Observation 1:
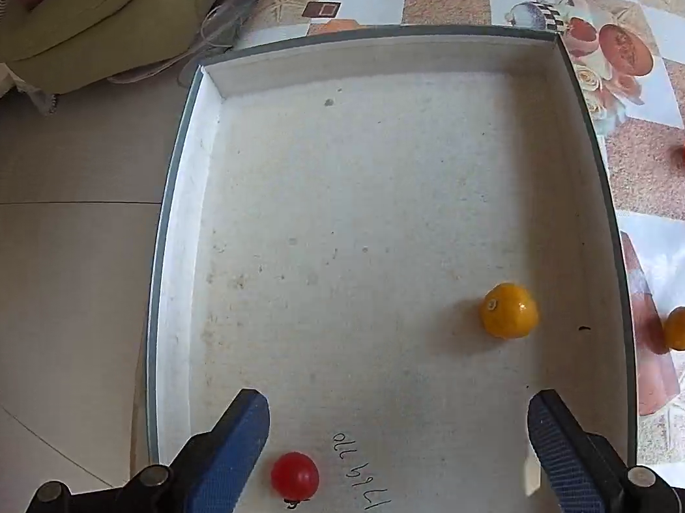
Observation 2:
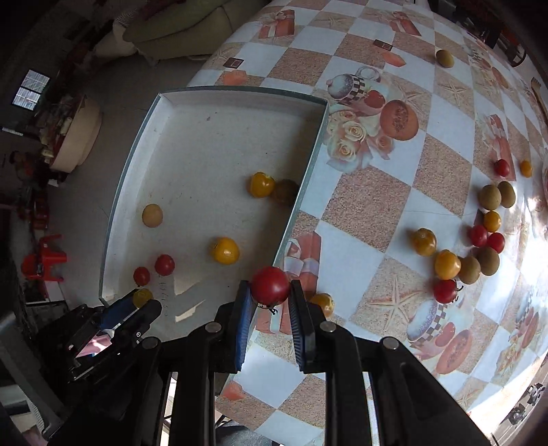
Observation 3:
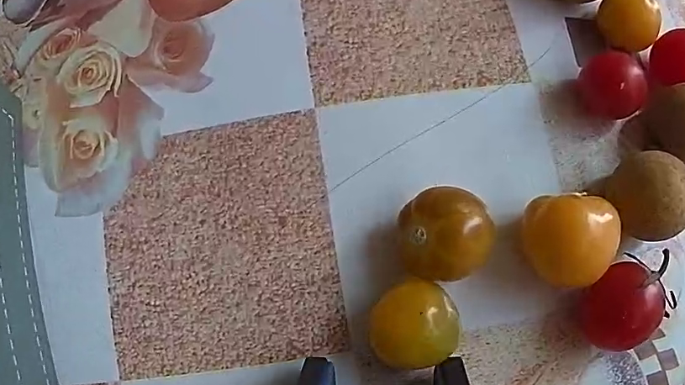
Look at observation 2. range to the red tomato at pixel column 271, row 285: 107 mm
